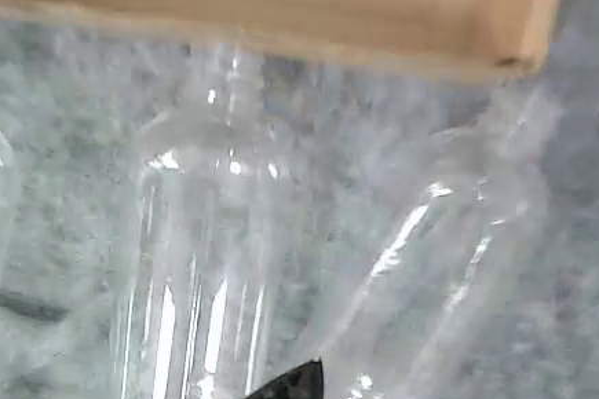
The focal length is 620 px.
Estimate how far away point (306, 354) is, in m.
0.193
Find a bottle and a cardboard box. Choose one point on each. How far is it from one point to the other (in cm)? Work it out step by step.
Bottle: pixel (200, 256), depth ≈ 18.5 cm
Cardboard box: pixel (466, 17), depth ≈ 17.1 cm
Difference in the image plane ≈ 10.1 cm
Depth difference = 18.5 - 17.1 = 1.4 cm
Distance = √(difference in the image plane² + depth difference²) = √(10.1² + 1.4²) = 10.2 cm
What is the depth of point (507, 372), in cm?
19.6
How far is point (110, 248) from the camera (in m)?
0.184
